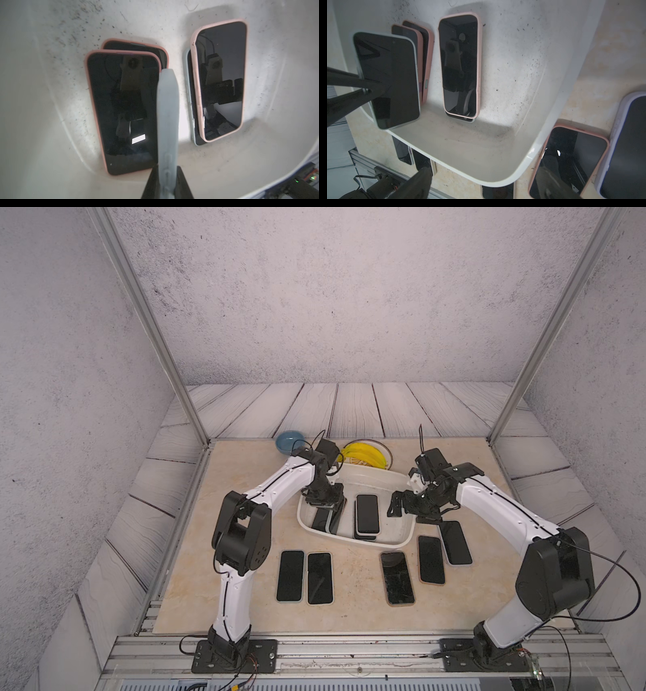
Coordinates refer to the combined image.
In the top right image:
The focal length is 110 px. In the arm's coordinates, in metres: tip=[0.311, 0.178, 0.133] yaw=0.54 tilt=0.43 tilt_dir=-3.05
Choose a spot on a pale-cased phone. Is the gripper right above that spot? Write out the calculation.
Pale-cased phone: pixel (391, 81)
Where the gripper would land: (510, 117)
Offset right in the picture: about -0.176 m
Offset up in the picture: about 0.058 m
Picture right, in the arm's axes = (cos(yaw), sin(yaw)) = (cos(0.54), sin(0.54)) = (0.858, 0.514)
Picture up, in the arm's axes = (-sin(yaw), cos(yaw)) = (-0.514, 0.858)
Move = offset right * picture right + offset up * picture up = -0.176 * (0.858, 0.514) + 0.058 * (-0.514, 0.858) = (-0.181, -0.041) m
Goal = tip + move = (0.311, 0.178) + (-0.181, -0.041) = (0.130, 0.137) m
Distance to move = sqrt((-0.181)^2 + (-0.041)^2) = 0.186 m
Lined up (within 0.02 m)? 0.186 >= 0.02, so no
